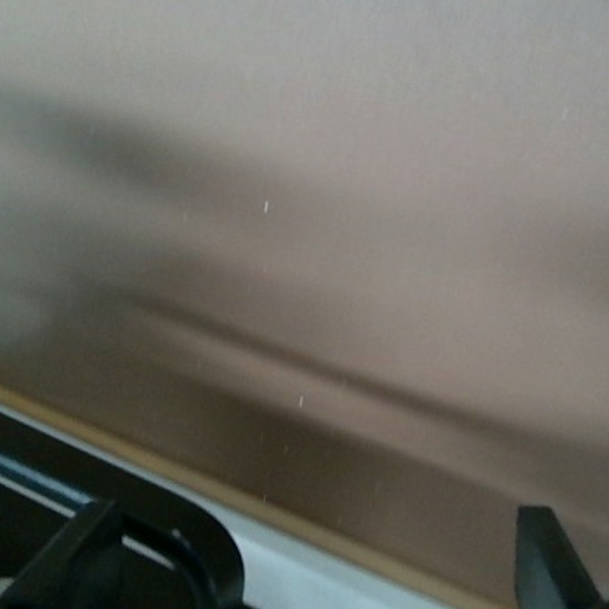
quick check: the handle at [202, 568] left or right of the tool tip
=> Left, no doubt.
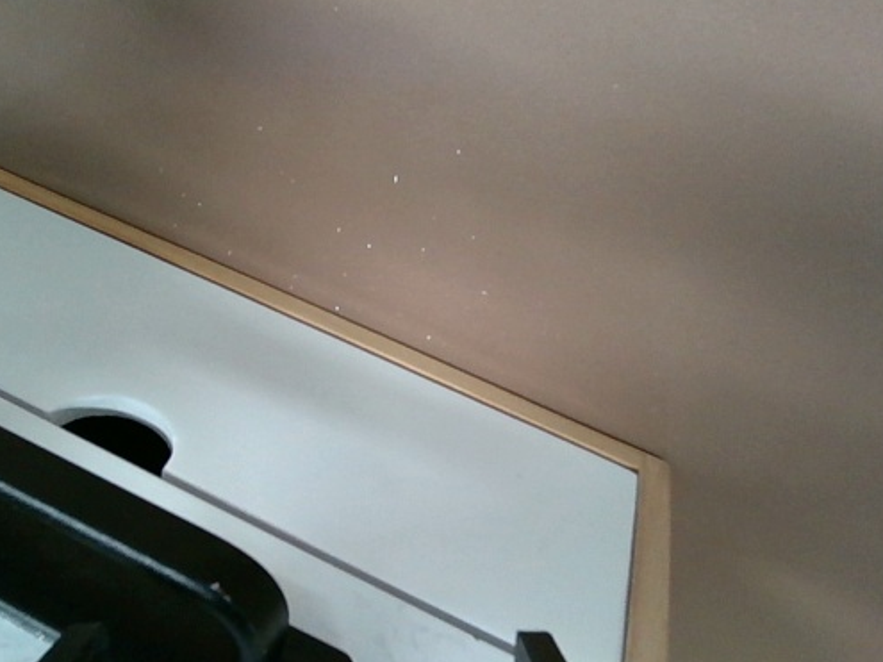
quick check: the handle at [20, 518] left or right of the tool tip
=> Left, no doubt.
